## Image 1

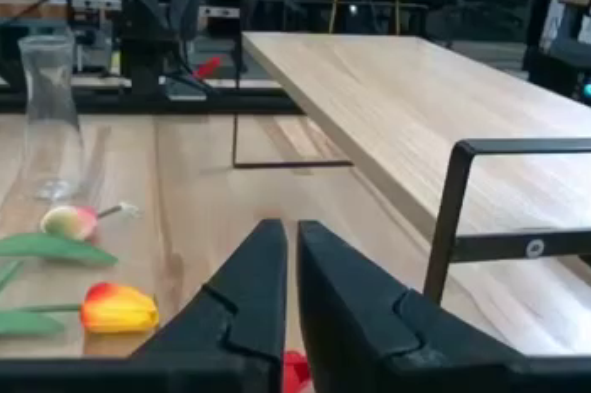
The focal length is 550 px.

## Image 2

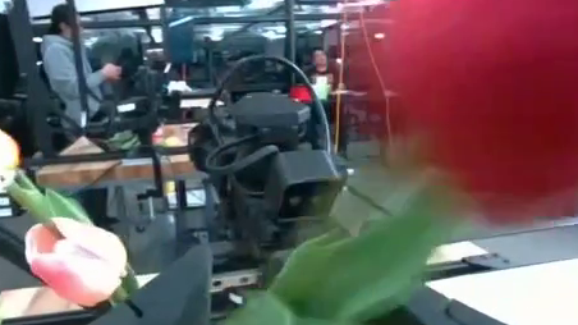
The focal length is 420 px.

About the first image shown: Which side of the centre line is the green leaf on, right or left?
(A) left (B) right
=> A
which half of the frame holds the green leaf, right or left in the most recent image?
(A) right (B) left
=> B
